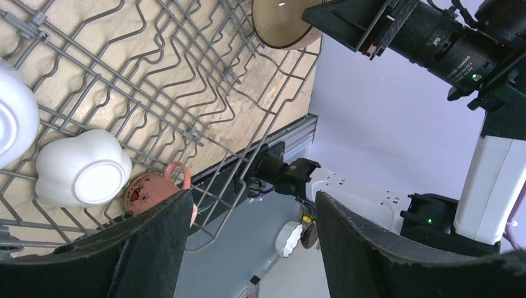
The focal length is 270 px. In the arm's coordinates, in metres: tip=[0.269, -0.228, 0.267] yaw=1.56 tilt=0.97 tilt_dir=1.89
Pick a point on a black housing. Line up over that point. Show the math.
Black housing: at (434, 40)
Going straight down, the gripper lands at: (57, 93)
Error right in the image ≈ 0.270 m
Error up in the image ≈ 0.047 m
Image right, in the arm's axes = (cos(yaw), sin(yaw)) = (cos(1.56), sin(1.56)) = (0.011, 1.000)
Image up, in the arm's axes = (-sin(yaw), cos(yaw)) = (-1.000, 0.011)
Move = error right × image right + error up × image up = 0.270 × (0.011, 1.000) + 0.047 × (-1.000, 0.011) = (-0.044, 0.271) m
New position = tip + move = (0.269, -0.228) + (-0.044, 0.271) = (0.225, 0.043) m
Length of the move = √((-0.044)² + 0.271²) = 0.275 m
Already lined up (within 0.02 m)? 0.275 ≥ 0.02, so no
